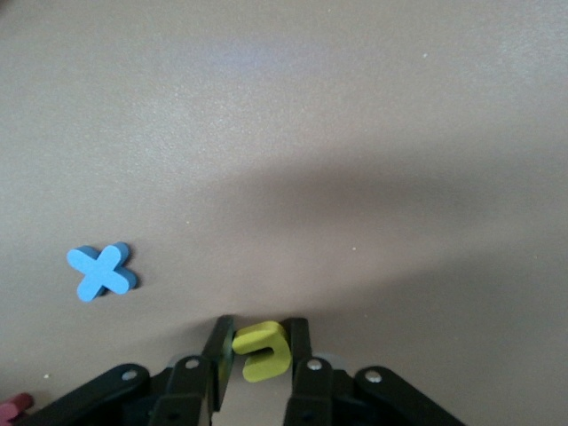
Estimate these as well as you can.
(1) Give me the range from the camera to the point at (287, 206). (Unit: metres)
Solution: 0.149m
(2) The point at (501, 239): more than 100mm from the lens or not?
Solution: Yes
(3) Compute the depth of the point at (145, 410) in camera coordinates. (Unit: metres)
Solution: 0.104m
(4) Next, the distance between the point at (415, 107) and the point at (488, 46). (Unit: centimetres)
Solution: 3.6cm
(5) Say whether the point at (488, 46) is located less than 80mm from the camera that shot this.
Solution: No
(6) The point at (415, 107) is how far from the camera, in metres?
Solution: 0.140m
